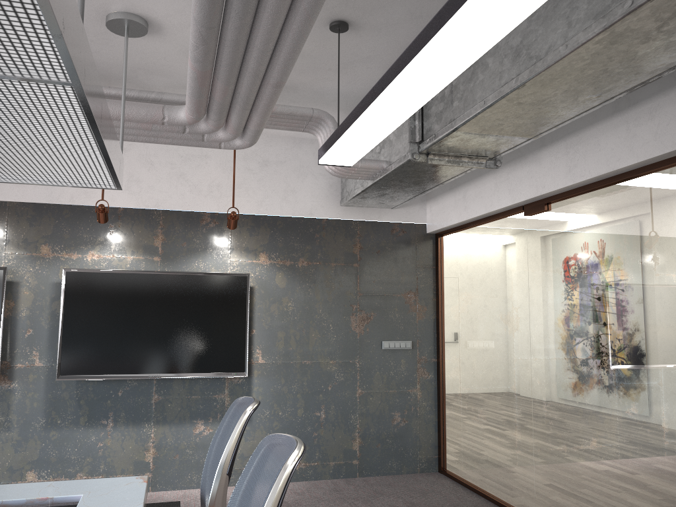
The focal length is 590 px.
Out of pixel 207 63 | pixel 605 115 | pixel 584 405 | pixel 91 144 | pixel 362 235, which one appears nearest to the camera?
pixel 91 144

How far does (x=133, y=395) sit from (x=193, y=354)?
64 centimetres

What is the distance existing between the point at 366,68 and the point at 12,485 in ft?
11.0

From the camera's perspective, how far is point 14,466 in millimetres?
4918

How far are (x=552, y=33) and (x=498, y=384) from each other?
3155mm

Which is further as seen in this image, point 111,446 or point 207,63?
point 111,446

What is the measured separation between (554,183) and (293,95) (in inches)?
85.1

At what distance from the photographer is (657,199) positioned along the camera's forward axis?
133 inches

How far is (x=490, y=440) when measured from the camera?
5049 millimetres

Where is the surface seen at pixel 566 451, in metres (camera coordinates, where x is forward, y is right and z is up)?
(4.07, 1.59, -1.38)

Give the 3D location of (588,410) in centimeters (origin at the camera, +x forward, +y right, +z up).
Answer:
(388, 166, -104)

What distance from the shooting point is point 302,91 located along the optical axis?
4.71m

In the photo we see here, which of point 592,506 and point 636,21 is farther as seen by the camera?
point 592,506

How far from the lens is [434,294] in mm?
6127

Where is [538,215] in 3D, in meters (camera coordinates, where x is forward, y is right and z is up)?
(4.50, 1.54, 0.29)

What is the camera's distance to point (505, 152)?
13.1ft

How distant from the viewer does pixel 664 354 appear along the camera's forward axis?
330cm

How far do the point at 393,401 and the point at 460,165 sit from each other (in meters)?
2.76

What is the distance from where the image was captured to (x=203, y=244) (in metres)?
5.54

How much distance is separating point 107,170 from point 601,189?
9.99 feet

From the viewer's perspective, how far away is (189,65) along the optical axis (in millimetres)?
3047

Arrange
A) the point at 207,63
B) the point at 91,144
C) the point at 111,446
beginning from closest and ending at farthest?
the point at 91,144
the point at 207,63
the point at 111,446

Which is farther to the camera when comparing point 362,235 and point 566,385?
point 362,235
